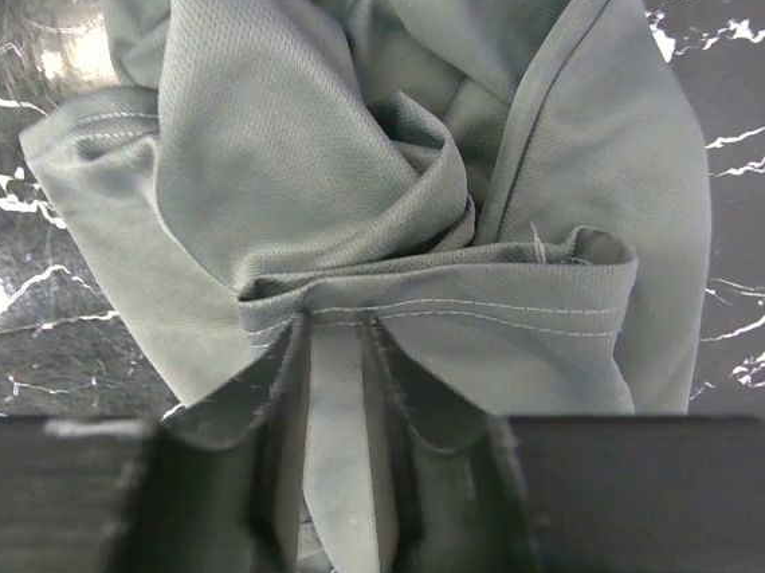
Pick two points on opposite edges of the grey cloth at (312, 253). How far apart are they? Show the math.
Real span ~ 23.9 cm
Edges: (83, 253), (706, 253)
Apparent span = 706 - 83 = 623 px
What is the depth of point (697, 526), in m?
0.029
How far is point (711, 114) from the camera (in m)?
0.198
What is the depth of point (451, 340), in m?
0.162
